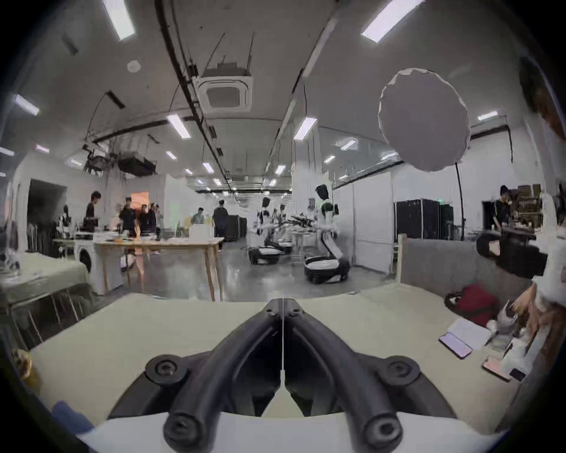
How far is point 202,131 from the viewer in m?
3.978

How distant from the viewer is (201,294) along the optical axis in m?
2.067

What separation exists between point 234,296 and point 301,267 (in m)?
1.719

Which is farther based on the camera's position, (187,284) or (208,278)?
(187,284)

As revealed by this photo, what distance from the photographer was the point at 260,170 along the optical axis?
9.003 meters

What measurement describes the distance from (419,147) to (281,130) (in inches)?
202.27

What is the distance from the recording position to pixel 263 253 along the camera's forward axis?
3.636 meters

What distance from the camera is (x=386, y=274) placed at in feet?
8.117

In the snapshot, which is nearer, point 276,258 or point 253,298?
point 253,298

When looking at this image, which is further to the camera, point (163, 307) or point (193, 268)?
point (193, 268)

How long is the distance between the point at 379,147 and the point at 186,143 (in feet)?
31.235

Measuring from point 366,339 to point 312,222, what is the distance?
192.0 centimetres

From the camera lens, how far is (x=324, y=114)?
5426 millimetres

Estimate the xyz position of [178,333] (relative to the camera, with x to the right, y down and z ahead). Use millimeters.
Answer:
(-450, 458, 530)

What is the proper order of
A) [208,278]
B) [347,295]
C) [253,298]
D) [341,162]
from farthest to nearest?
[341,162]
[253,298]
[208,278]
[347,295]

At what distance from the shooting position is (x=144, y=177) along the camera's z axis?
17.338 feet

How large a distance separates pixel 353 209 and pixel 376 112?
463.4cm

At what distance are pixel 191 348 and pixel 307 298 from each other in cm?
171.2

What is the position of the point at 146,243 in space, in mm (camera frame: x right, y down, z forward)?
(-1482, 179, 1427)

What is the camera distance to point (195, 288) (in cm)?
225.8

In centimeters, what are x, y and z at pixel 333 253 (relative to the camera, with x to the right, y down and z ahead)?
(79.8, 42.7, 257.6)

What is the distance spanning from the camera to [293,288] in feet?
7.692

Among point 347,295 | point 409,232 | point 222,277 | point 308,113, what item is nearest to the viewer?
point 347,295
